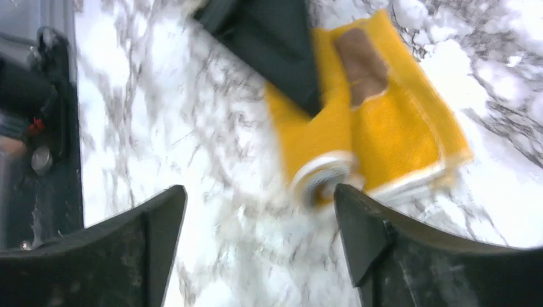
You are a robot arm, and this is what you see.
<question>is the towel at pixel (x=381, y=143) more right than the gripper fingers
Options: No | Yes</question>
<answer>Yes</answer>
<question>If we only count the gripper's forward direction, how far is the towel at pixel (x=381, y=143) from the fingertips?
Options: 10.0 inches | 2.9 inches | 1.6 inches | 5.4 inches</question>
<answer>1.6 inches</answer>
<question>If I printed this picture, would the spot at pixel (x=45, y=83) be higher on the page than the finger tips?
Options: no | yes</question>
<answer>yes</answer>
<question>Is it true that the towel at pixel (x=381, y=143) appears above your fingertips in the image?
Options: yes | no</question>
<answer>yes</answer>
